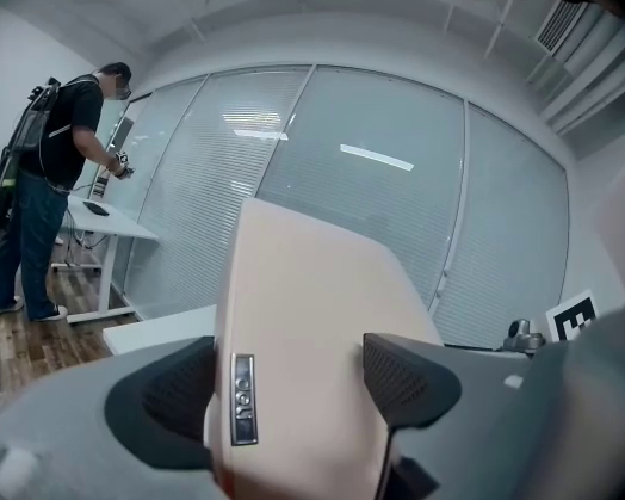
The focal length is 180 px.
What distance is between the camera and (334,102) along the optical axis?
0.978 metres

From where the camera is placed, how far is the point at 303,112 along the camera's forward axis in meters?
1.002

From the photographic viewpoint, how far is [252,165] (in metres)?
1.020

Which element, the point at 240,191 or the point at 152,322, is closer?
the point at 152,322

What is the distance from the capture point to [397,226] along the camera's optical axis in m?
0.871

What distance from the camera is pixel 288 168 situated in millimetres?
983

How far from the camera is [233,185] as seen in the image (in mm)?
1030

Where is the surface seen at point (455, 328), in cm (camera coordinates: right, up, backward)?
(75.2, -40.6, -77.9)

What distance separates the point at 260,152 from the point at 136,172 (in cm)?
146.9

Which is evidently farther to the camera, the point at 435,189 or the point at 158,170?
the point at 158,170

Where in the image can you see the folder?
(308,306)

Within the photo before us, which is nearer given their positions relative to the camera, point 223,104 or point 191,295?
point 191,295

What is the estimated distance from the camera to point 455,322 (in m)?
0.782

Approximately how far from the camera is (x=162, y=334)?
0.312 m

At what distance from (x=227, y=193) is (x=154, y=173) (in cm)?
93.4

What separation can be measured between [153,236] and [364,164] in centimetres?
151.8

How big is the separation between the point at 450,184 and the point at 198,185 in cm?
157.4

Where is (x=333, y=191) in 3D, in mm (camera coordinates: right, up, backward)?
(114, 311, -935)
